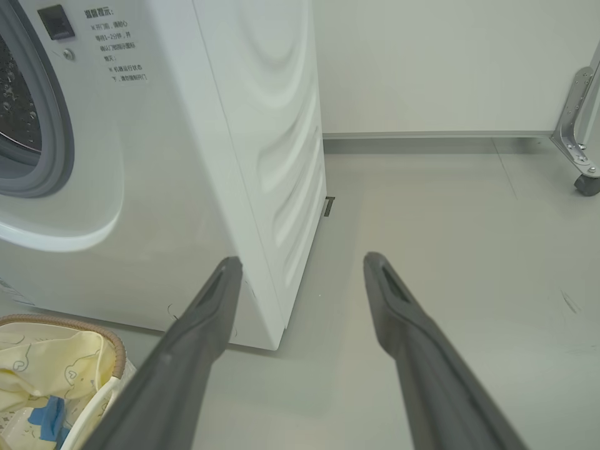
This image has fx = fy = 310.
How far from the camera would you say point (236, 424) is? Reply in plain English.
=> 43.1 cm, roughly.
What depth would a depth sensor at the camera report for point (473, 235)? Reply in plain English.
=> Roughly 64.1 cm from the viewpoint.
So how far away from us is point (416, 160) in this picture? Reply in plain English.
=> Looks like 87.7 cm.
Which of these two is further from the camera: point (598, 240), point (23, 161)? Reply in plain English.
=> Point (598, 240) lies farther out.
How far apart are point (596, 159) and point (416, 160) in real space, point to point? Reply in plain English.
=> Estimated: 46.9 cm.
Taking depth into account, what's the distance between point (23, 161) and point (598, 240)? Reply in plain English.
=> Estimated: 99.1 cm.
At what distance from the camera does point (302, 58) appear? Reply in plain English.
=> About 47.3 cm from the camera.
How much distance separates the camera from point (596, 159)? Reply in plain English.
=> Roughly 77.5 cm from the viewpoint.
